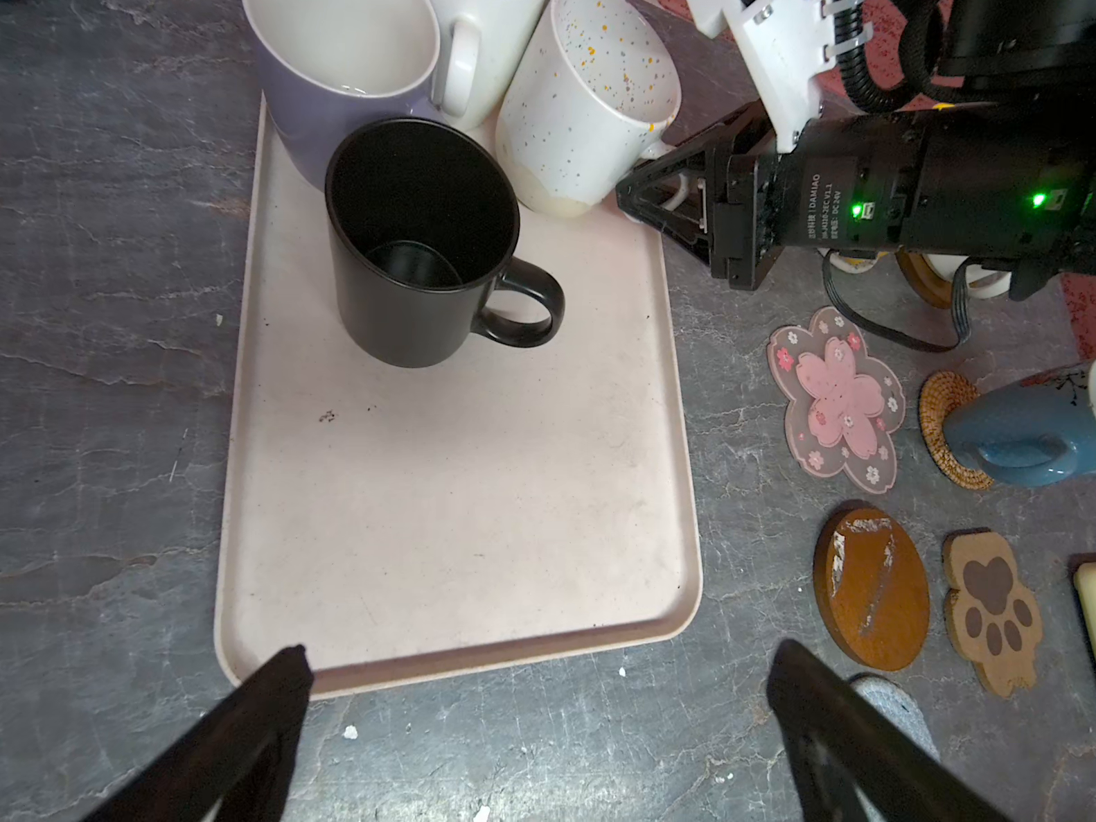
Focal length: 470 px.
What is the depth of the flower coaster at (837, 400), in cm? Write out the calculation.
Real size ≈ 14.8 cm
Edges: (818, 311), (862, 488)
Apparent size = √((862 - 818)² + (488 - 311)²) = 182 px
Depth = focal length · real size / apparent size = 470 · 14.8 / 182 = 38.2 cm
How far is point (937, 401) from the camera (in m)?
0.443
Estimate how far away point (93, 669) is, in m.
0.204
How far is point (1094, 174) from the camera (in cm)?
16.6
